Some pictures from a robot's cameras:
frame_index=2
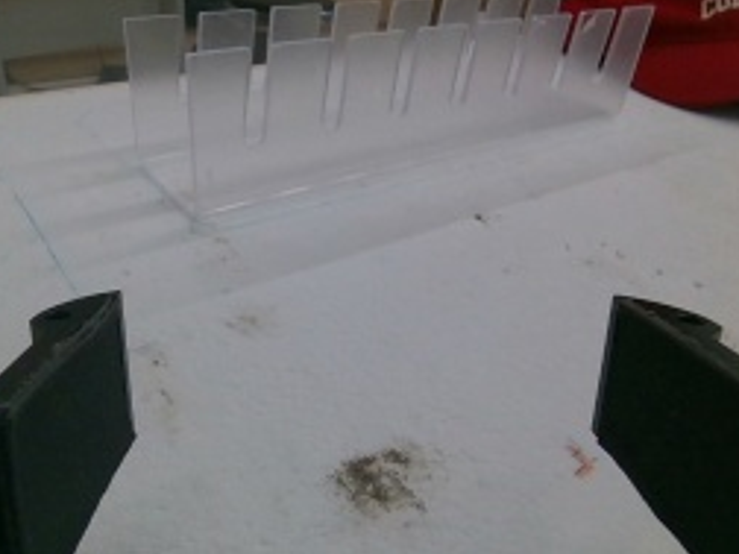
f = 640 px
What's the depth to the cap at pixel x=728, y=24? 49.0 centimetres
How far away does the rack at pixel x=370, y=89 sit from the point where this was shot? 29.2 centimetres
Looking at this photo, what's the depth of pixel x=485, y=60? 33.0 centimetres
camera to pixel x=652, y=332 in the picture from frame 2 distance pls 9.2 centimetres
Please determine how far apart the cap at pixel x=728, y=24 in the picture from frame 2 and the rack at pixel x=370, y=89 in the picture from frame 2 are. 33.7 centimetres
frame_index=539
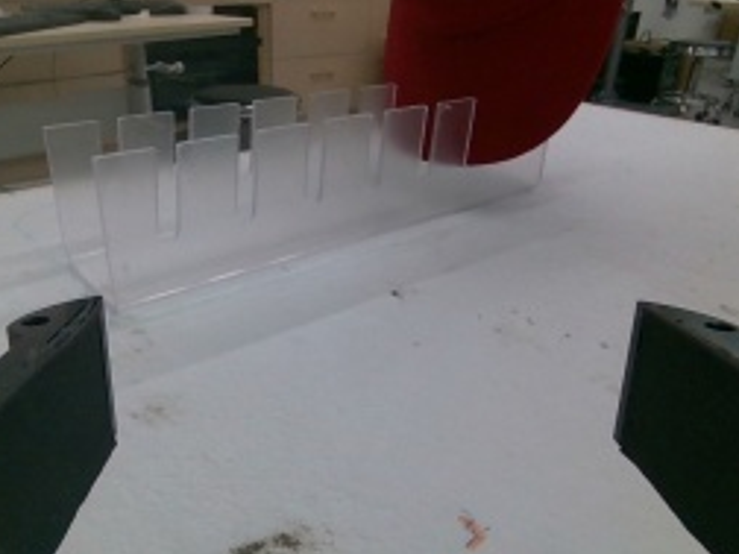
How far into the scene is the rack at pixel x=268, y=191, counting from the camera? 29.7 centimetres
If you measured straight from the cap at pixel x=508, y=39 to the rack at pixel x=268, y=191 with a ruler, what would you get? 16.8 centimetres
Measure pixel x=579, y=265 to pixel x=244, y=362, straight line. 18.6 centimetres
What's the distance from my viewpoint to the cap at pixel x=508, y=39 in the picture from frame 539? 36.6 centimetres
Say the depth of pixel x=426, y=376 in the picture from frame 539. 23.9 centimetres
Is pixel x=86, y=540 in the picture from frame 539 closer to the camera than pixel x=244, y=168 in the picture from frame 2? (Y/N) Y
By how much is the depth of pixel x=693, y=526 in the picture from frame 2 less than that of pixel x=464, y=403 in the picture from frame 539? 14.2 centimetres
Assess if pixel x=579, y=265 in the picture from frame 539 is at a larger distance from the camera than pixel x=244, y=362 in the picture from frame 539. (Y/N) Y
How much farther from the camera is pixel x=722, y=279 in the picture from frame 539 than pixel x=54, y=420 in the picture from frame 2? 25.8 centimetres
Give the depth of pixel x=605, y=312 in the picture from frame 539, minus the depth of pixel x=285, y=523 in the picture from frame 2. 14.3 centimetres
